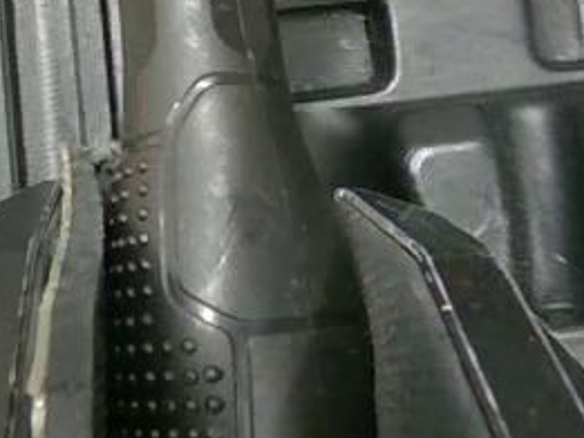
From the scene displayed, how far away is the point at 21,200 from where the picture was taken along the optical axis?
0.08 meters

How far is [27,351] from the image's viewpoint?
0.07 meters

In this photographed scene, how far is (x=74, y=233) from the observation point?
0.253 feet

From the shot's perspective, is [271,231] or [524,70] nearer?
[271,231]

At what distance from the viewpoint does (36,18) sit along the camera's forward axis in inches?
4.16

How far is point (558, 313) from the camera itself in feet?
0.37

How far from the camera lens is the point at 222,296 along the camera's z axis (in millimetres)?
79

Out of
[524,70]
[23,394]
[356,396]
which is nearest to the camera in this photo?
[23,394]

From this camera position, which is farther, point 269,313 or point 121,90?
point 121,90

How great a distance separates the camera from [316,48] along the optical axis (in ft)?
0.40

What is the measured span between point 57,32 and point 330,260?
4.8 centimetres

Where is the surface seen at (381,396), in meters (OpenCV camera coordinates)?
(0.008, 0.016, 0.081)

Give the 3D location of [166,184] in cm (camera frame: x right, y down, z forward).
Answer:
(-1.2, -0.3, 8.2)

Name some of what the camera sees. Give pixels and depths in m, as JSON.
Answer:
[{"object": "screwdriver", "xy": [195, 392], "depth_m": 0.079}]

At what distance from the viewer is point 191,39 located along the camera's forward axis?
8.5cm
